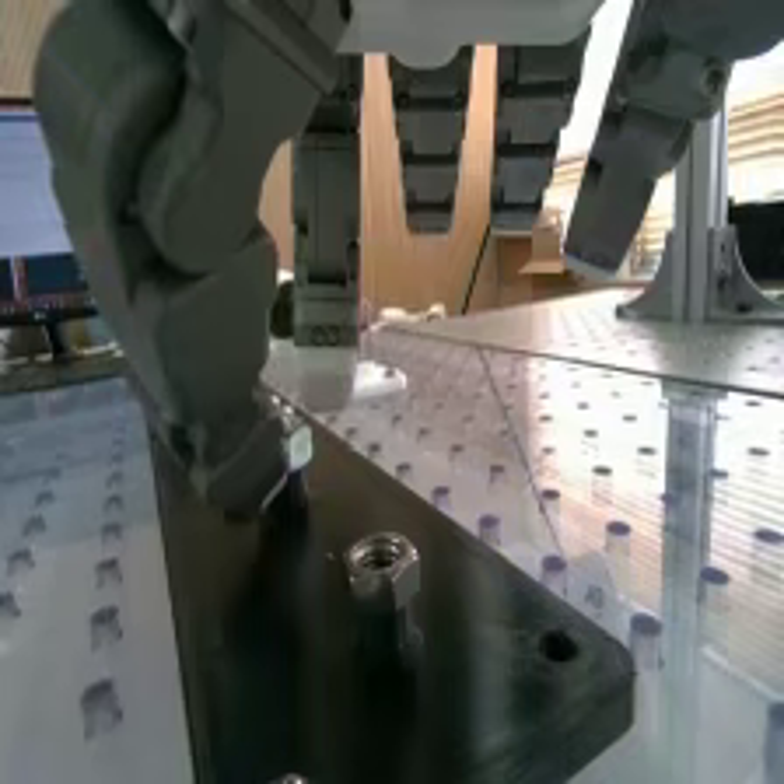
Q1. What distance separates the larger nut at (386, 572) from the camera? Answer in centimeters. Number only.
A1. 7.9

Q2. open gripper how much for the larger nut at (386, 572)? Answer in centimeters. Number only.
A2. 1.2

